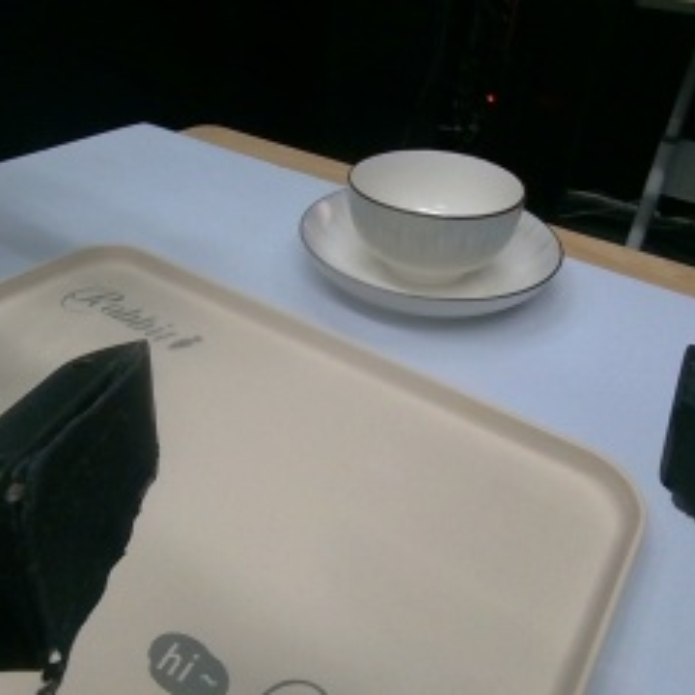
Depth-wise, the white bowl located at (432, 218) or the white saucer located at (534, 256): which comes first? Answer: The white bowl.
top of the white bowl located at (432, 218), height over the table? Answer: 7.2 cm.
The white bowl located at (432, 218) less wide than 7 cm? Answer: No.
